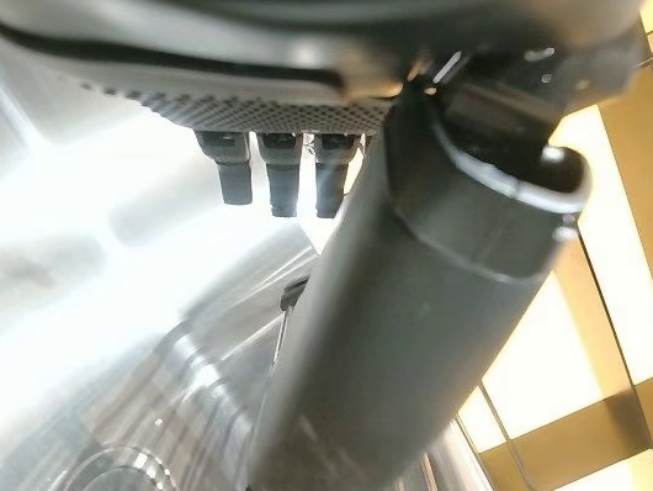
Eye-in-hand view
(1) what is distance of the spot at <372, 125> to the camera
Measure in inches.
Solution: around 3.1 inches
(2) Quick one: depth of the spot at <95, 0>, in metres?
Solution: around 0.043 metres
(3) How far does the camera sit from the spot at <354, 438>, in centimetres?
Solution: around 6.1 centimetres
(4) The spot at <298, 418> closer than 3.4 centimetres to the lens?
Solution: nope
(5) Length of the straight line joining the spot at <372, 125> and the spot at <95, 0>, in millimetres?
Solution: around 51 millimetres
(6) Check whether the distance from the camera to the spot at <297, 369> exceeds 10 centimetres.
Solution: nope
